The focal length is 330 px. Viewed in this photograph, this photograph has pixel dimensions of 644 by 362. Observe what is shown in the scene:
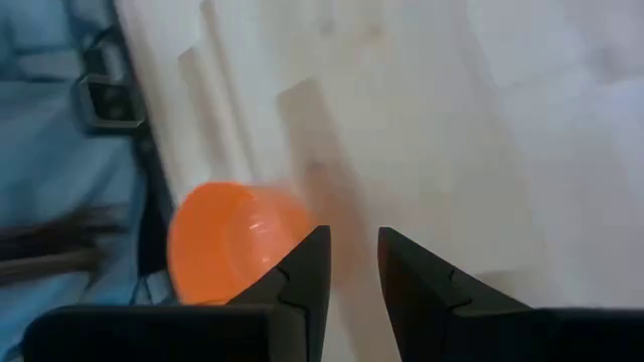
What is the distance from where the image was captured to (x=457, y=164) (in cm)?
19.2

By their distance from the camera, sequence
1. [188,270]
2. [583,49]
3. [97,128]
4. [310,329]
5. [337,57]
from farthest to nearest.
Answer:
1. [97,128]
2. [188,270]
3. [337,57]
4. [583,49]
5. [310,329]

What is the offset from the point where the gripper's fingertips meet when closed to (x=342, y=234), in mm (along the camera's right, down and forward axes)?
(1, 18, 124)

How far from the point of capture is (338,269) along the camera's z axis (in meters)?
0.24

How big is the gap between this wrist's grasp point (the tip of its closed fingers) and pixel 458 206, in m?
0.11

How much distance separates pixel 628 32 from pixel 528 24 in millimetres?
41

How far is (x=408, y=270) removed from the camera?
77mm

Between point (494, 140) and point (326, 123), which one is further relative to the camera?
point (326, 123)

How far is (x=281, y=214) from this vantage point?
22.5 cm

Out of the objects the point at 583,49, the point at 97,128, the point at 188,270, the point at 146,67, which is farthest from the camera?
the point at 146,67

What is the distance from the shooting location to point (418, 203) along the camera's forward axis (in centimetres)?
20.5

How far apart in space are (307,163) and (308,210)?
0.04 metres

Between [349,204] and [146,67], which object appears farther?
[146,67]

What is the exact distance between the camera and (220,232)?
274mm

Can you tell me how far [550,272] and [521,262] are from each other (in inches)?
0.56

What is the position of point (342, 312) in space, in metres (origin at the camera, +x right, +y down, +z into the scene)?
(0.012, 0.095, 0.240)

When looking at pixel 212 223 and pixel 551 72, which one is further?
pixel 212 223

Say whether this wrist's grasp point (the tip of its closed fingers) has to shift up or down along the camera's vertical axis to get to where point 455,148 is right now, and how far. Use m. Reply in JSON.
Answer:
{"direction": "up", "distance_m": 0.039}

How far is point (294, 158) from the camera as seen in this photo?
245 mm

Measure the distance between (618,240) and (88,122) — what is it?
0.38 m

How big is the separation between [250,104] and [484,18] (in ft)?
0.56

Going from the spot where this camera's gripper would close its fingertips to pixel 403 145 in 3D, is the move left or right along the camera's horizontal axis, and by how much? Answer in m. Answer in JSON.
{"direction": "right", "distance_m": 0.038}

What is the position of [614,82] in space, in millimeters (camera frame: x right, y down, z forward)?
(138, -48, 155)

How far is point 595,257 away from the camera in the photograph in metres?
0.17

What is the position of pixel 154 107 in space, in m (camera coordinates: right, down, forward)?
(-0.166, -0.074, 0.313)

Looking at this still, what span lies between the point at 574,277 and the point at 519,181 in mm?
57

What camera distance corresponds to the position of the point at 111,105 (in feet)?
0.96
